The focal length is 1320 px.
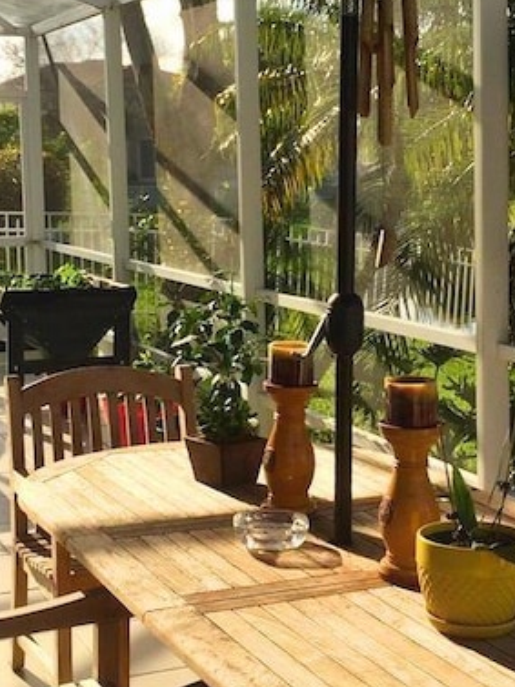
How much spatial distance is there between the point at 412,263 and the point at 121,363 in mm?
3319

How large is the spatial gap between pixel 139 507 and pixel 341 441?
50 centimetres

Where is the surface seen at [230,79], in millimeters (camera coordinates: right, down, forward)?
(-134, -1300, 6434)

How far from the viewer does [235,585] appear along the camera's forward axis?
226cm

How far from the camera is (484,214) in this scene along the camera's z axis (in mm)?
4353

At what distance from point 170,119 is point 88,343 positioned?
1371mm

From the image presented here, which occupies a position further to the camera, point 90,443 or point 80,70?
point 80,70

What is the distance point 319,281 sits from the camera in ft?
18.8

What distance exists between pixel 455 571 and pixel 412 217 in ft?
9.80

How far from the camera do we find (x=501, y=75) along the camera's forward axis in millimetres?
4267

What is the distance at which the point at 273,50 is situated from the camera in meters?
5.95

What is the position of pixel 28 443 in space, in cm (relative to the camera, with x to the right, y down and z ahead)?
(-112, 49, 654)

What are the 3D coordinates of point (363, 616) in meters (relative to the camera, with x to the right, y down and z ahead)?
(0.17, 0.43, 2.13)

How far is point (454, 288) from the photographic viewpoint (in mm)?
4639

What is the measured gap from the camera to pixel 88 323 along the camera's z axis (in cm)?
760

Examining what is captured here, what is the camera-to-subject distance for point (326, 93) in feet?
18.2

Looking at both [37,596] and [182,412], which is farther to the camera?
[37,596]

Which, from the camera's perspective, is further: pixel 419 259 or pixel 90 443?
pixel 419 259

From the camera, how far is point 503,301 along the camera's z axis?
4375 millimetres

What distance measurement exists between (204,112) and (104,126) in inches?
78.8

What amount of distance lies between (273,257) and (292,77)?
852 mm

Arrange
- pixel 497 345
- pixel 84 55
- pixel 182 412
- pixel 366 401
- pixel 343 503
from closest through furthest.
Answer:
pixel 343 503
pixel 182 412
pixel 497 345
pixel 366 401
pixel 84 55

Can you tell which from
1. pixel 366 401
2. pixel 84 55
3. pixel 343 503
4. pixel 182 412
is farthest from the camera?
pixel 84 55
